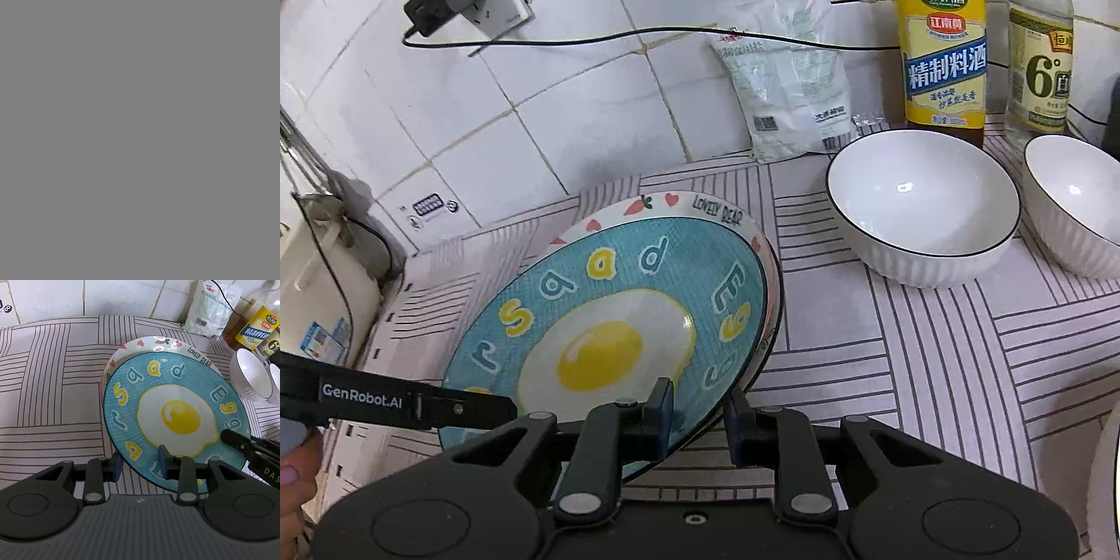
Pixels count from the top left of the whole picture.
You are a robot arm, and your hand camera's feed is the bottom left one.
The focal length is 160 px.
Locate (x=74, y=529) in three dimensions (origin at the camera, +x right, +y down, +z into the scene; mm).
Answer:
(-22, 38, 43)

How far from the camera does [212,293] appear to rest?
21.4cm

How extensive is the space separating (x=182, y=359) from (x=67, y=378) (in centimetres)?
17.4

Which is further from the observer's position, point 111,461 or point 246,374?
point 246,374

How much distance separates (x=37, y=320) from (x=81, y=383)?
7.67 inches

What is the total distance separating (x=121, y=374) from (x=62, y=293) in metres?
0.212

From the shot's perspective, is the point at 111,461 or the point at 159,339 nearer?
the point at 111,461

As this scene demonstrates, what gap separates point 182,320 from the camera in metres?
0.327

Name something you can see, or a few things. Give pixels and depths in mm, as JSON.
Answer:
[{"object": "blue plate", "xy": [181, 417], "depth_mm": 203}, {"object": "striped mat", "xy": [41, 399], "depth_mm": 200}]

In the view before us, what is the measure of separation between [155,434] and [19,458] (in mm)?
186

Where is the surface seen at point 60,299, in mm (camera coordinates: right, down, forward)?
(-148, -221, 208)

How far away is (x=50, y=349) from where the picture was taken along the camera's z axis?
225 mm

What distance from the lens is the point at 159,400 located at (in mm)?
200

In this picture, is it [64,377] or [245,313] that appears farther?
[245,313]

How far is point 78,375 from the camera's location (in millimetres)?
225

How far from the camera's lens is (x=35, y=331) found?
8.88 inches

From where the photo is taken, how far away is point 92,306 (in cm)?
25.0

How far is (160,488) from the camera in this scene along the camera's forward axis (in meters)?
0.205
